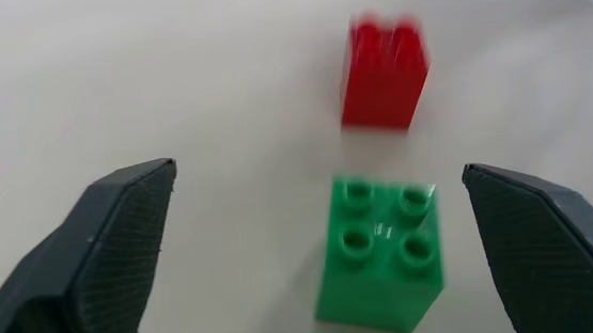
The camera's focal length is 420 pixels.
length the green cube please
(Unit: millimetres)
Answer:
45 millimetres
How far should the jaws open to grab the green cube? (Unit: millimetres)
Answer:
31 millimetres
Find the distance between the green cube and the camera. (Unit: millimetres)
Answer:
112 millimetres
